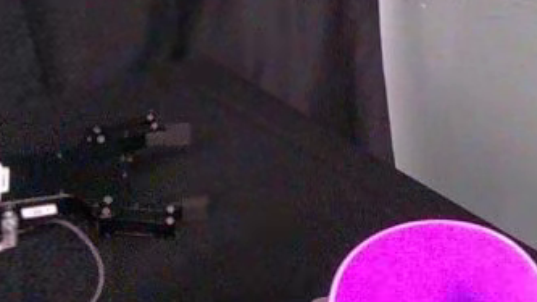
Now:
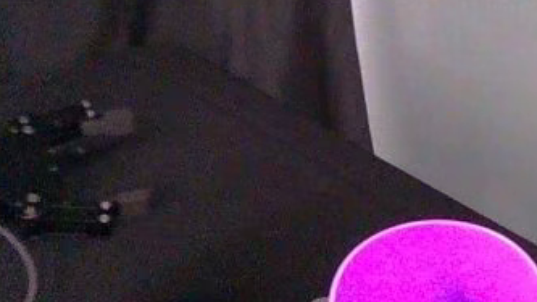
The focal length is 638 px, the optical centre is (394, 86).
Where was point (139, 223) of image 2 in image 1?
[198, 226]
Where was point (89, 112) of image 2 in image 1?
[153, 124]
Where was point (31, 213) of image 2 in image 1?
[106, 214]
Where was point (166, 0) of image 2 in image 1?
[207, 19]
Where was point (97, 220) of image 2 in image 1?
[164, 222]
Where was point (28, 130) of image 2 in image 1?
[100, 138]
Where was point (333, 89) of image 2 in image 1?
[359, 108]
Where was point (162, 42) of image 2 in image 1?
[200, 58]
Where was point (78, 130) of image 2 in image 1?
[143, 140]
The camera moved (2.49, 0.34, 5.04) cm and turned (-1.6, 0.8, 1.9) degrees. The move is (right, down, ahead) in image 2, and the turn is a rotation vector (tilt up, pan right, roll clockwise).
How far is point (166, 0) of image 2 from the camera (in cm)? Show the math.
In image 1: (207, 19)
Lens distortion: small
Corrected for the turn = (207, 19) rotated by (1.6, -0.8, -1.9) degrees = (194, 7)
Shift in x = 194 - 166 = 28 px
Pixels from centre = 194 - 394 = -200 px
Depth = (focal length × move right - pixels from centre × move ahead) / shift = (638 × 2.49 - (-200) × 5.04) / 28 = (1588.62 - (-1008)) / 28 = 2596.62 / 28 = 92.7 cm
